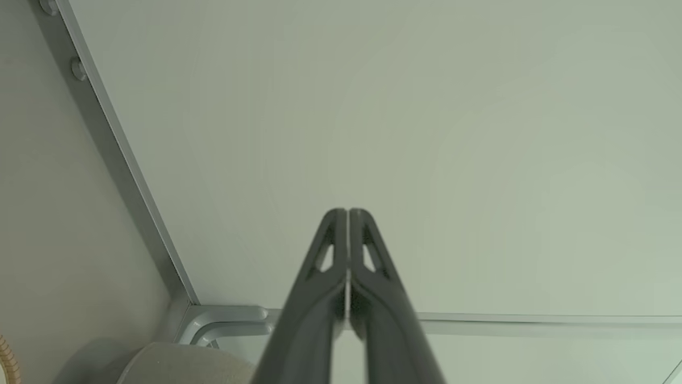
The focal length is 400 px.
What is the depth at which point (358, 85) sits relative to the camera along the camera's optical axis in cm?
56.4

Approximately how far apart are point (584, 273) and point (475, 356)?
1.076ft

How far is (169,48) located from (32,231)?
335mm

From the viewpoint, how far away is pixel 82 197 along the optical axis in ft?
2.16

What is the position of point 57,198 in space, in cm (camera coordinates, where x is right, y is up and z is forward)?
(-44.6, -0.9, 60.5)

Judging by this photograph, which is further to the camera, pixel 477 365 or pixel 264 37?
pixel 477 365

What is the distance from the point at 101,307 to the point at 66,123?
33.0 cm

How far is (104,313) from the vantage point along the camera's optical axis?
0.70m

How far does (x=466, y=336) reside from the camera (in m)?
0.88

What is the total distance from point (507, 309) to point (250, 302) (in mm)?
554

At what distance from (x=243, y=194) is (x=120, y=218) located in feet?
0.88

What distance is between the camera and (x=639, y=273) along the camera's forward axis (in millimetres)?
720

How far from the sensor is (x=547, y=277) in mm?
750

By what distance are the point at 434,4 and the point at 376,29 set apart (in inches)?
3.05

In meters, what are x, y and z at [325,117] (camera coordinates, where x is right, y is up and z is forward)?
(-0.022, 0.114, 0.598)

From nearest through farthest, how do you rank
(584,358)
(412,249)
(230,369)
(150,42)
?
1. (150,42)
2. (230,369)
3. (412,249)
4. (584,358)

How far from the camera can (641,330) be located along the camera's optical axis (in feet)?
2.61

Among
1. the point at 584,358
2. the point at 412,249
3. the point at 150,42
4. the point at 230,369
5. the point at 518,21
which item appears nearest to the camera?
the point at 518,21

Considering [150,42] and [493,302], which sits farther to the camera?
[493,302]

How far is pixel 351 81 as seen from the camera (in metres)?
0.56

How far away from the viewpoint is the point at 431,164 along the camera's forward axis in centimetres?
62.9

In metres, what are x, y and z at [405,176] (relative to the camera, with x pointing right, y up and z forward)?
(0.107, 0.026, 0.647)

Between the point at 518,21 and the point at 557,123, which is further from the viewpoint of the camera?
the point at 557,123
